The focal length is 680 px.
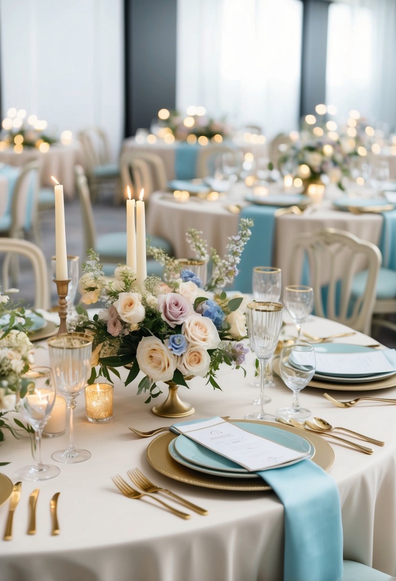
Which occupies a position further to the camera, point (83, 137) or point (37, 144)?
point (83, 137)

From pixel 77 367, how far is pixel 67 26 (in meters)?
10.7

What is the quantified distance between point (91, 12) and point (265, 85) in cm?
431

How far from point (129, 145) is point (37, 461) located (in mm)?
7826

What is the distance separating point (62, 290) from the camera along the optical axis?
1.42 meters

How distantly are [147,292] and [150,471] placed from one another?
0.38 m

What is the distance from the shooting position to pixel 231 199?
4.43 m

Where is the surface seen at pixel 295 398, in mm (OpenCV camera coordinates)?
(214, 237, 1485)

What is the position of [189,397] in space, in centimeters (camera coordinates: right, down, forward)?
(-2, 25, 158)

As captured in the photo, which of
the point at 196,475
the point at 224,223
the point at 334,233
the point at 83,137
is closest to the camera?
the point at 196,475

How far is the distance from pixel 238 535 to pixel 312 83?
1433 centimetres

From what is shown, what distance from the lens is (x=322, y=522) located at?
45.1 inches

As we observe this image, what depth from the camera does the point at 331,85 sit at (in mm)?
14953

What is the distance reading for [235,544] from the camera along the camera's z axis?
3.54 ft

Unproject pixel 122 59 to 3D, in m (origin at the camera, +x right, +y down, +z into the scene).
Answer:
(-1.28, -3.91, 11.45)

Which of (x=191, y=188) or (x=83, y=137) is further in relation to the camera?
(x=83, y=137)

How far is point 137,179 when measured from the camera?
209 inches

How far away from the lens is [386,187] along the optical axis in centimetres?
508

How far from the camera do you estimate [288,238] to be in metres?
3.91

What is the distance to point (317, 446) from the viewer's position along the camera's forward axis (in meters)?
1.29

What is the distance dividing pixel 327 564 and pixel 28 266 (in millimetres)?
5566

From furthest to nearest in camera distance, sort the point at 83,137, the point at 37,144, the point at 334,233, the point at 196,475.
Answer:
the point at 83,137
the point at 37,144
the point at 334,233
the point at 196,475
